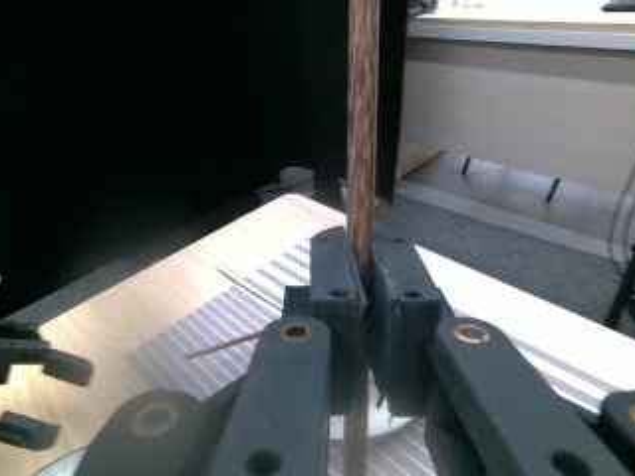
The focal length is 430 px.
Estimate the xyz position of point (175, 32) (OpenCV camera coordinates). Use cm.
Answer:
(-43.0, -62.3, 129.9)

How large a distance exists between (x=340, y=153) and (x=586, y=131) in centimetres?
85.4

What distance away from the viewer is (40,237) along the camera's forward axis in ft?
4.066

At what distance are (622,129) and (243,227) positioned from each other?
1.218m

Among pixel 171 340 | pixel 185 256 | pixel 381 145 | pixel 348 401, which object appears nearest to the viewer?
pixel 348 401

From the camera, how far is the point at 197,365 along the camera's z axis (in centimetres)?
45.4

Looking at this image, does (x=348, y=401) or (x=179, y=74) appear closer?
(x=348, y=401)

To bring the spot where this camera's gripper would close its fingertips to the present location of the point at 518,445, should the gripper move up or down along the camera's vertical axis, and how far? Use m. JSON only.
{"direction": "down", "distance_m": 0.018}

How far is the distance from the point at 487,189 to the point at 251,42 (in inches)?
46.59

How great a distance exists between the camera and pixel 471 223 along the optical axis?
172.9cm

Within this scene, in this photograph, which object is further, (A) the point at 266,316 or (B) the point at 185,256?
(B) the point at 185,256

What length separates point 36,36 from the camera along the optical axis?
1047 millimetres

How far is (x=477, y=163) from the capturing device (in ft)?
7.027

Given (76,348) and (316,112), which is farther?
(316,112)

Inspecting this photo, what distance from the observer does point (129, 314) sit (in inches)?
20.99

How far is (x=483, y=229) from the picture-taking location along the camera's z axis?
1685 millimetres

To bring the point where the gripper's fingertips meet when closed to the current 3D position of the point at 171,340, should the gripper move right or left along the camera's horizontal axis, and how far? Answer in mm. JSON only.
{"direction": "left", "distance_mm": 175}

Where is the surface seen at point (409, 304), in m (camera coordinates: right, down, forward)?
(0.016, 0.012, 0.076)

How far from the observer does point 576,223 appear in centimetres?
165.8

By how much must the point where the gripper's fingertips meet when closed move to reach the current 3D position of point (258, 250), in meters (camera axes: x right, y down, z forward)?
(-0.092, 0.012, 0.501)

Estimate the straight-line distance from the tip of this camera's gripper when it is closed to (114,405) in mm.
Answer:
410

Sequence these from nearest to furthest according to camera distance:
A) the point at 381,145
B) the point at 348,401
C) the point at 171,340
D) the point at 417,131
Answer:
the point at 348,401 < the point at 171,340 < the point at 381,145 < the point at 417,131

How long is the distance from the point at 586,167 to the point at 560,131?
14.4 centimetres

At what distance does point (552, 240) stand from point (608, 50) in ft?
2.176

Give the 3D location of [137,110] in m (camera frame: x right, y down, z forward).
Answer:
(-0.545, -0.389, 1.303)

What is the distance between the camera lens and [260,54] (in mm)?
1559

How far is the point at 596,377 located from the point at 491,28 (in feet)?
4.305
